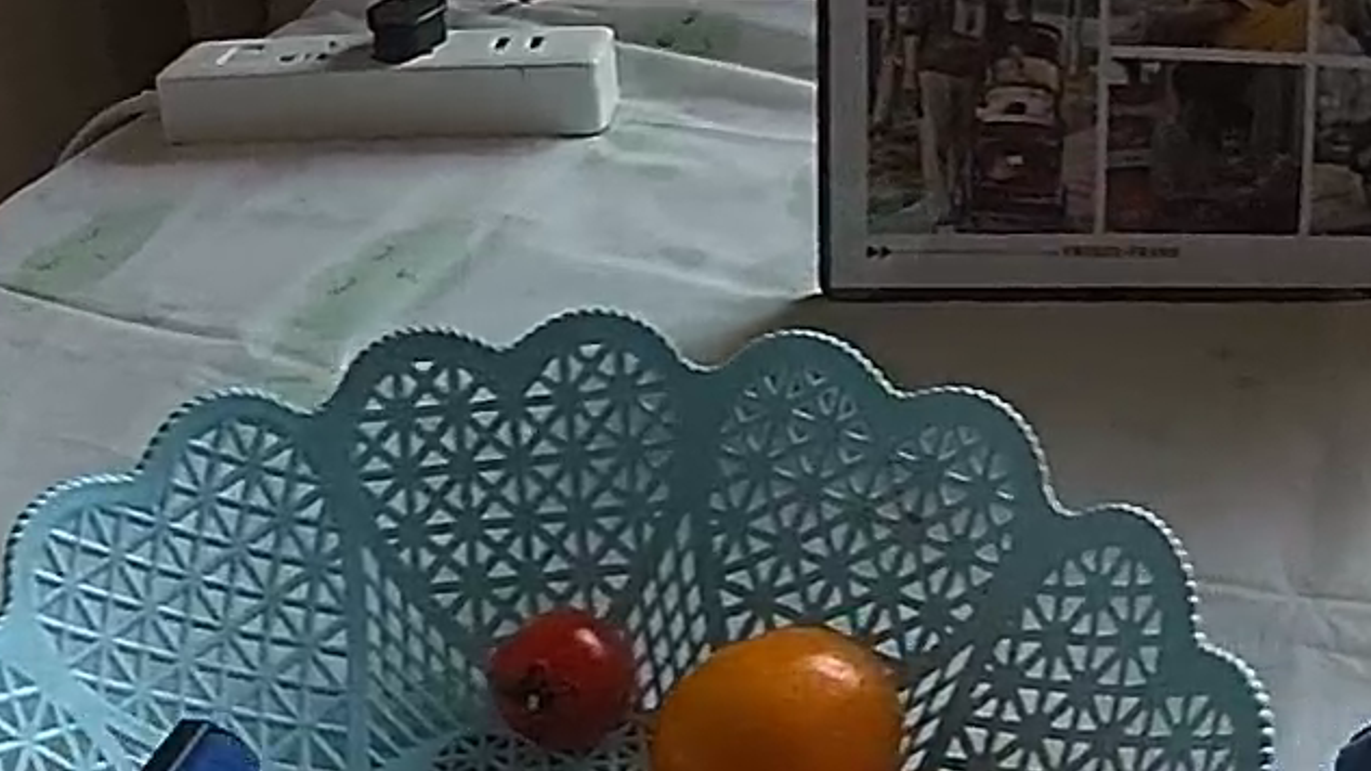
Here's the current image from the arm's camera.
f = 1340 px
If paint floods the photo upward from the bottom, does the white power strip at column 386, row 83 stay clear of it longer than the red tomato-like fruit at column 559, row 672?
Yes
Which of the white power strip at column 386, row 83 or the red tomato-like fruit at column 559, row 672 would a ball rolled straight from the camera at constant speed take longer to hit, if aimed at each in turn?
The white power strip
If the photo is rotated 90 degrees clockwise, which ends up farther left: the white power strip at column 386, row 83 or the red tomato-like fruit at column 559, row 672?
The red tomato-like fruit
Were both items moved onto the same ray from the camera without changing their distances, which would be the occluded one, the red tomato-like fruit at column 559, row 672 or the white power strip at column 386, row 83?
The white power strip
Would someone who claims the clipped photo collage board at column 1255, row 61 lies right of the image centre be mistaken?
No
